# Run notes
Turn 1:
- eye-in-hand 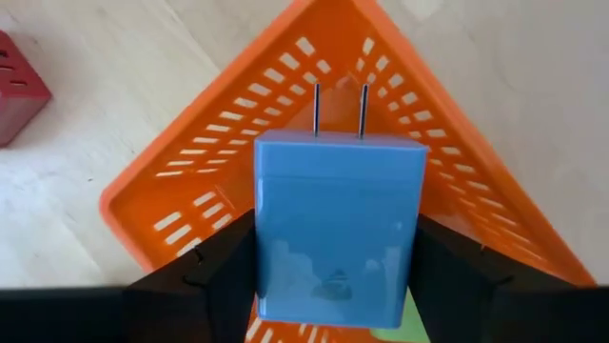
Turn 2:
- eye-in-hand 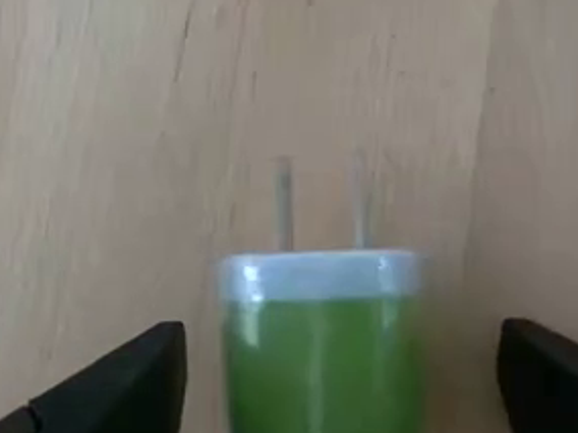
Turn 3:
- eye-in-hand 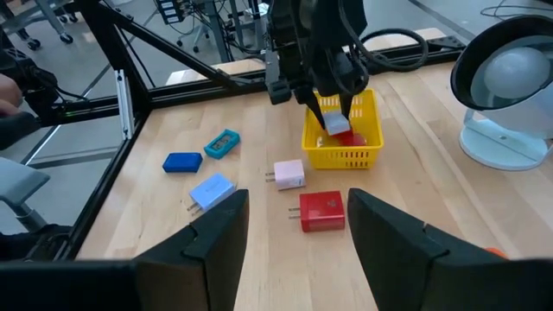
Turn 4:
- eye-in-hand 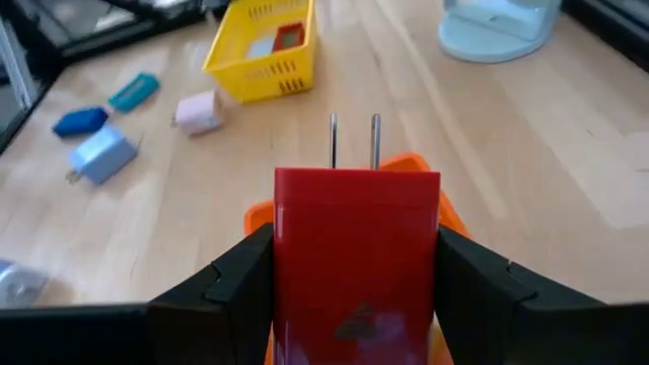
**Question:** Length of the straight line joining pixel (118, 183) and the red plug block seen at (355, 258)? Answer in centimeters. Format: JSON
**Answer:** {"answer_cm": 34.5}

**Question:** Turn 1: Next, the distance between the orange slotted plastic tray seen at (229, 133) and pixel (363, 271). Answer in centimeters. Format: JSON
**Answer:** {"answer_cm": 7.2}

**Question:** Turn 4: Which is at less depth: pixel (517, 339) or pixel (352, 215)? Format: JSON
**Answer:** {"answer": "pixel (517, 339)"}

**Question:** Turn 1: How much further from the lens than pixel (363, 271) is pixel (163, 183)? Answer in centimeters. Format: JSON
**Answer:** {"answer_cm": 3.8}

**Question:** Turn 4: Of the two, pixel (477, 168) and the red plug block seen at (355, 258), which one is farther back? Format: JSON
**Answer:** {"answer": "pixel (477, 168)"}

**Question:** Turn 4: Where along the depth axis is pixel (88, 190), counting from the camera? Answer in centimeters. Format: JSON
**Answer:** {"answer_cm": 35.0}

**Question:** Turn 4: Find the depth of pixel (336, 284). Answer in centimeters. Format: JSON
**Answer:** {"answer_cm": 8.4}

